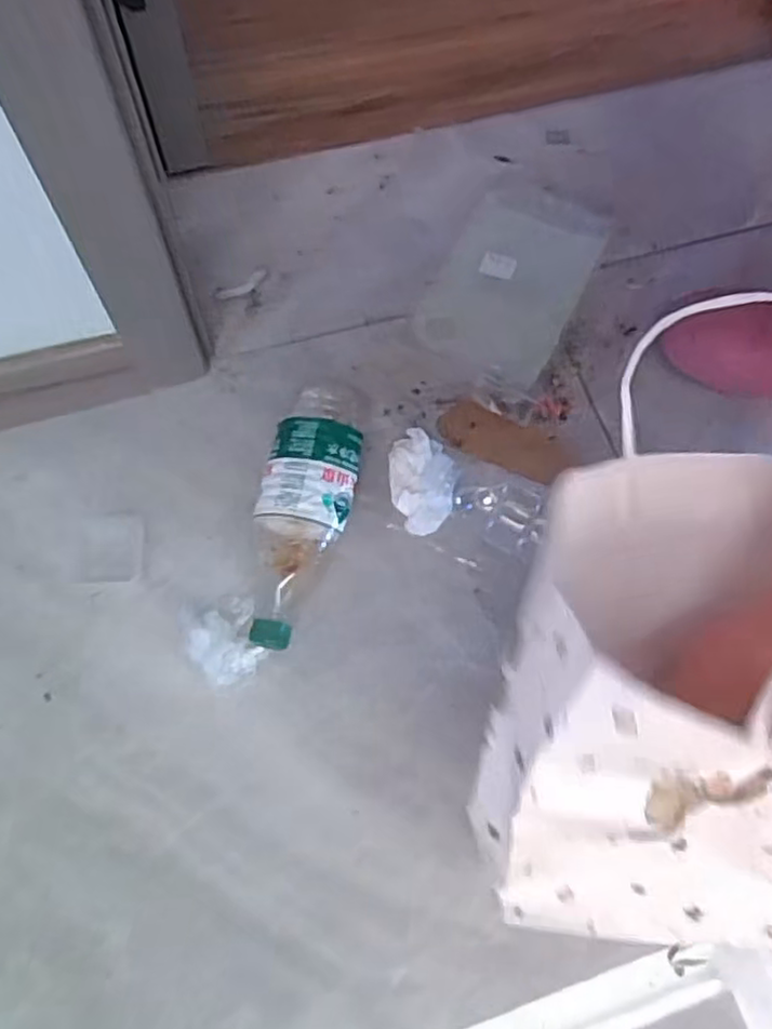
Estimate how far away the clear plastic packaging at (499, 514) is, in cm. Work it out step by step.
Opposite edges: (454, 505), (544, 505)
Physical size ≈ 7.7 cm
Apparent size = 544 − 454 = 90 px
Focal length ≈ 730 px
Depth = focal length × physical size / apparent size = 730 × 7.7 / 90 = 62.5 cm
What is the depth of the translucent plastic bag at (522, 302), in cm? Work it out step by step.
Opposite edges: (576, 204), (478, 381)
Physical size ≈ 20.0 cm
Apparent size = √((576 − 478)² + (381 − 204)²) = 202 px
Depth = focal length × physical size / apparent size = 730 × 20.0 / 202 = 72.3 cm
